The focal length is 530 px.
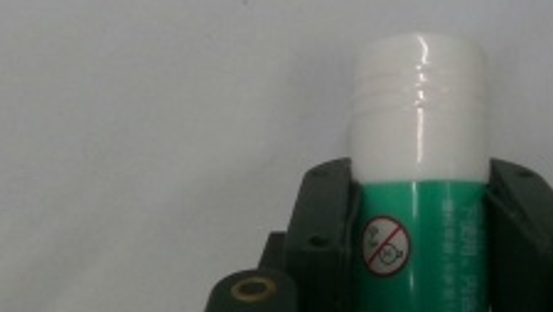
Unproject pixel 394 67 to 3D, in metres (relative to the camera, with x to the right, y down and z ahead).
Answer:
(0.019, -0.014, 0.082)

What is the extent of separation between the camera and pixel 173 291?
0.12 metres

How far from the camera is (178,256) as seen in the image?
0.390ft

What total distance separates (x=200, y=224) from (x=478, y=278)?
64 millimetres

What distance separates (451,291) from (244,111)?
0.219 feet

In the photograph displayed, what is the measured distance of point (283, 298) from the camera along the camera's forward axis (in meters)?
0.07

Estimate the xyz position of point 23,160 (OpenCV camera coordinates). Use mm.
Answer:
(-55, 1, 128)

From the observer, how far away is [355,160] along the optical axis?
88 mm

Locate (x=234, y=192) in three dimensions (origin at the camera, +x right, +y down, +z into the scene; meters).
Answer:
(-0.009, 0.008, 0.121)

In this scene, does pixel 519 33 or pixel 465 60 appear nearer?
pixel 465 60

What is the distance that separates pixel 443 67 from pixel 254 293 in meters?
0.04

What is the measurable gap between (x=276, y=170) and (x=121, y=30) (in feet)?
0.17

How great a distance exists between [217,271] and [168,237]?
13 mm

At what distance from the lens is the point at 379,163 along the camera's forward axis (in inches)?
3.17

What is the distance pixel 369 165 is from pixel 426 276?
0.02m

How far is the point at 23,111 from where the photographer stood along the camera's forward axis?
0.13 metres

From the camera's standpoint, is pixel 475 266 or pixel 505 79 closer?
pixel 475 266

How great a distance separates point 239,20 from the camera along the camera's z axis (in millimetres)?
130

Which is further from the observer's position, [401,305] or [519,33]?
[519,33]

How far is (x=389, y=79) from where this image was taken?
8.2 centimetres

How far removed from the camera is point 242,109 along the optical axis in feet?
0.41
